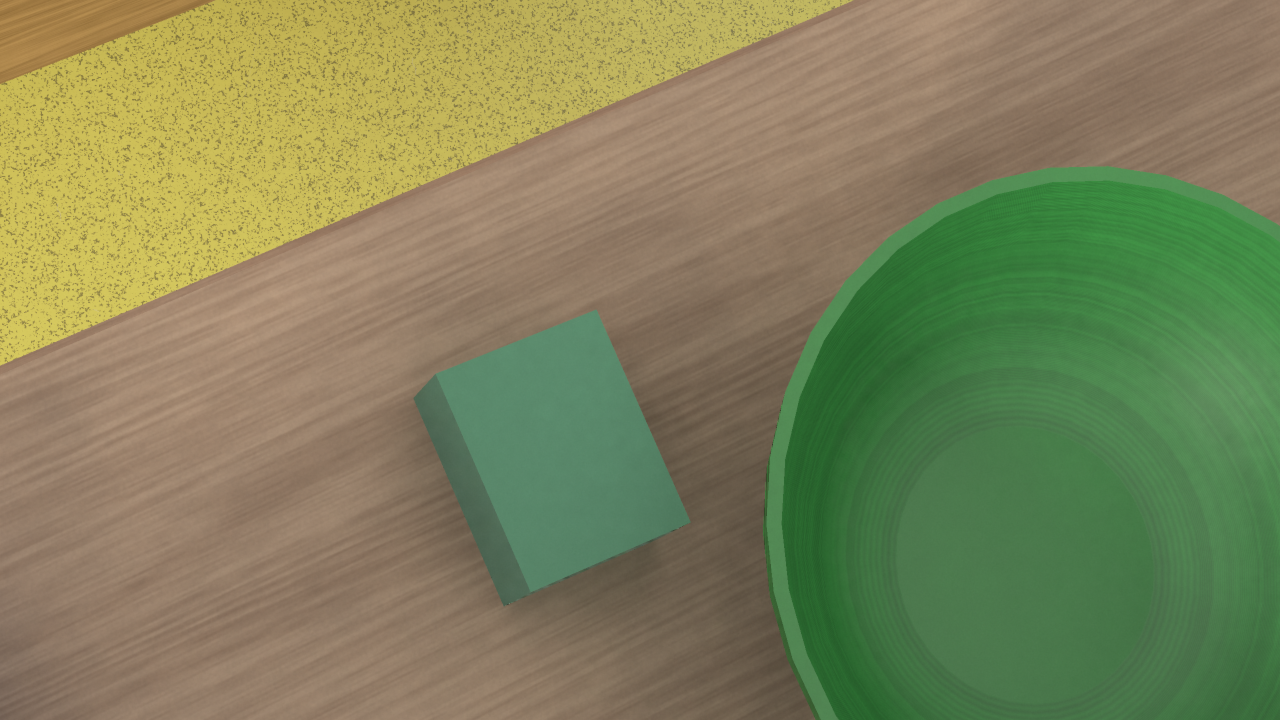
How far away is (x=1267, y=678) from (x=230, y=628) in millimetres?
216

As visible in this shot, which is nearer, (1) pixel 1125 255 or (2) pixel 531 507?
(2) pixel 531 507

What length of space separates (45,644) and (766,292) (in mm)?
166

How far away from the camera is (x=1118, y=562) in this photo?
1.750 feet

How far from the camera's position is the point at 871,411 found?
51.7 centimetres

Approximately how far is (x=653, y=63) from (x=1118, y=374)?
987 millimetres

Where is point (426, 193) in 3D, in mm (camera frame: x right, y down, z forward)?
(-44, -35, 514)

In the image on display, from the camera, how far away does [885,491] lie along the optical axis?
1.711ft

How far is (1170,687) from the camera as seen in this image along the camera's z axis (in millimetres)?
528

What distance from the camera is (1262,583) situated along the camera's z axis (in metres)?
0.530

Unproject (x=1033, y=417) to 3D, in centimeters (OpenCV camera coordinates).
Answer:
(8.5, 1.2, 53.5)

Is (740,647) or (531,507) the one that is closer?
(531,507)

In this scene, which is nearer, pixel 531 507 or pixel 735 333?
pixel 531 507

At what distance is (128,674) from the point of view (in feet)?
1.569

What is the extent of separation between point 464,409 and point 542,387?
0.016 meters

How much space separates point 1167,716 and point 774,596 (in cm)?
11.2

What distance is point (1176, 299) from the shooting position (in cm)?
52.4

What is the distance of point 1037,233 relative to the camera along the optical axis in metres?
0.510

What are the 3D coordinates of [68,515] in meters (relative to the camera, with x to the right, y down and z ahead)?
(-0.111, 0.030, 0.481)

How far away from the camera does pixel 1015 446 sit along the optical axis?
0.533 meters

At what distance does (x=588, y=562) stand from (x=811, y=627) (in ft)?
0.157
